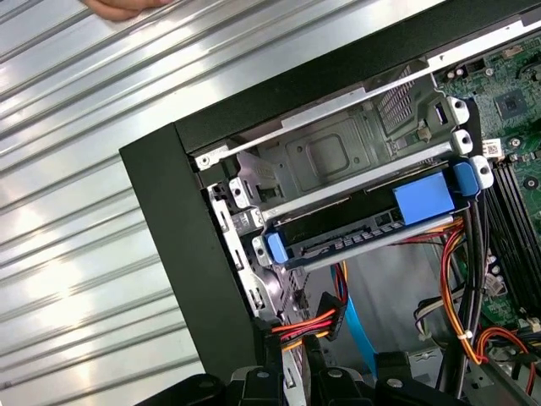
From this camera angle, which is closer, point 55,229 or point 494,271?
point 494,271

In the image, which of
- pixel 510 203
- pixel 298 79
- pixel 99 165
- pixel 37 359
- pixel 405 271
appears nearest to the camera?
pixel 298 79

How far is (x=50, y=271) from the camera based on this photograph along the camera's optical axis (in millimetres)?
386

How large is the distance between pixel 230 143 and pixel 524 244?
11.01 inches

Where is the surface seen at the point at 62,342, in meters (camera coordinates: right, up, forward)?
(-0.244, -0.158, 0.386)

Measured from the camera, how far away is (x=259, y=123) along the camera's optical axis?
6.61 inches

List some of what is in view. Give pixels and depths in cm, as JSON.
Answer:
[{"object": "disk", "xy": [371, 233], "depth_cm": 18.8}]

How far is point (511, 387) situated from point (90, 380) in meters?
0.415

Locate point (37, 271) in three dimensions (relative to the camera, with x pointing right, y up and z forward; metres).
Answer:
(-0.274, -0.076, 0.389)

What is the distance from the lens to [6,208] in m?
0.389

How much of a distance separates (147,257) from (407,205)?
0.288 metres

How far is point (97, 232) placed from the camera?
1.229 feet

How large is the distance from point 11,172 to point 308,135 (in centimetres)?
34.5

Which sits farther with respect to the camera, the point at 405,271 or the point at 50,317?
the point at 50,317

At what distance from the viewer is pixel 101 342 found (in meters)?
0.379

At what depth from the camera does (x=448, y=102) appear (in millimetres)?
168

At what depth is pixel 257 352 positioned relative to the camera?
0.556 ft

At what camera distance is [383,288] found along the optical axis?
33.5 centimetres
